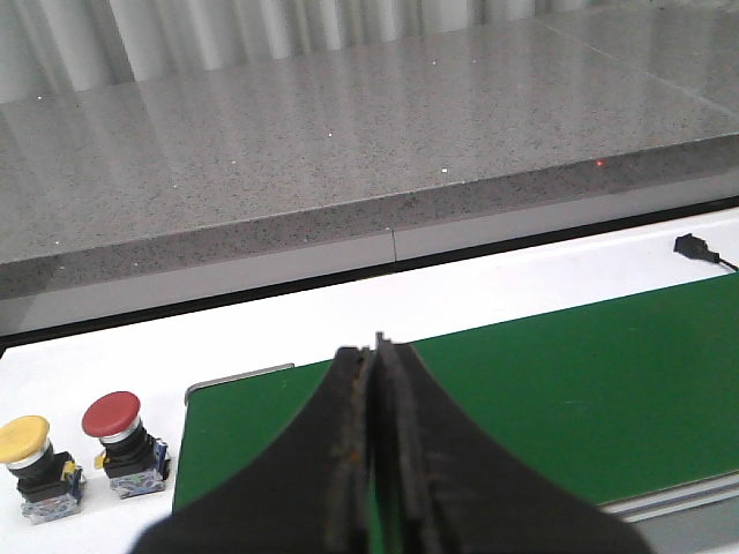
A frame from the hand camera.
Of the surface at (617, 191) and the surface at (297, 494), the one farther from the camera is the surface at (617, 191).
Looking at the surface at (427, 245) and the surface at (241, 367), the camera sits closer to the surface at (241, 367).
The camera depth at the surface at (170, 192) is 63 centimeters.
The estimated depth of the surface at (338, 324) from the camera is 55 centimeters.
